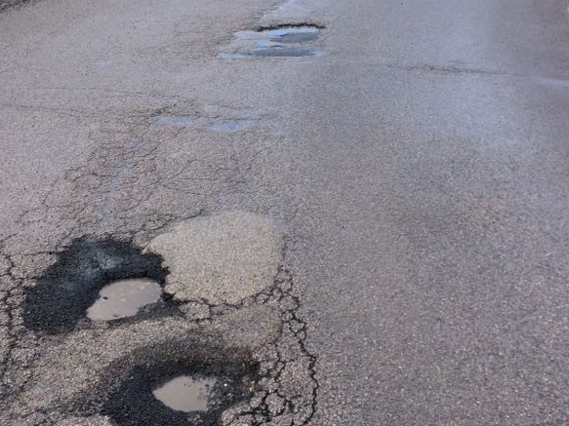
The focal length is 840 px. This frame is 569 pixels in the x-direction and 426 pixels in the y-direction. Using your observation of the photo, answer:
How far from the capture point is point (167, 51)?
332 inches

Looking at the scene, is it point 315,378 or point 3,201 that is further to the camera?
point 3,201

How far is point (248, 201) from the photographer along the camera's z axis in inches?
195

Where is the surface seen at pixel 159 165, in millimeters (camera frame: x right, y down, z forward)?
(-810, -312, 5468)

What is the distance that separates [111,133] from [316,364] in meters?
3.17

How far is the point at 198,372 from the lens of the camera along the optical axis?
338 cm

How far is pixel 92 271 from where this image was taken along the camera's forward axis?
13.6 ft

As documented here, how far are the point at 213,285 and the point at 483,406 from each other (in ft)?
4.64

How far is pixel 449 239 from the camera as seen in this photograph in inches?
178

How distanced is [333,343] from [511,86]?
4.60 meters

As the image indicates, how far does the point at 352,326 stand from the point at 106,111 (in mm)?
3535

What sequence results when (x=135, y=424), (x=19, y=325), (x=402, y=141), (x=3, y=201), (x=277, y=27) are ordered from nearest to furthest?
(x=135, y=424) < (x=19, y=325) < (x=3, y=201) < (x=402, y=141) < (x=277, y=27)

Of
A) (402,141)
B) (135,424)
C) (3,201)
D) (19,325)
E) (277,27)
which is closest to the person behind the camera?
(135,424)

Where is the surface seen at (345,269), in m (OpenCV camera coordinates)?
(0.30, 0.28, 4.17)

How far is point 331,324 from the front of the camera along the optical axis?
3696mm

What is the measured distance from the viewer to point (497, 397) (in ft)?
10.6

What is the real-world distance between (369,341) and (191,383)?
766 mm

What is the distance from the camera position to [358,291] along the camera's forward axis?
396 cm

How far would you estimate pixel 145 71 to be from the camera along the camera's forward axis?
7.66m

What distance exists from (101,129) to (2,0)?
19.0ft

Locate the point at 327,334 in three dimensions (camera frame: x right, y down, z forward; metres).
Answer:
(0.18, 0.52, 3.62)

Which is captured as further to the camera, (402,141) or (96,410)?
(402,141)

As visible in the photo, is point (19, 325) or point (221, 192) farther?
point (221, 192)
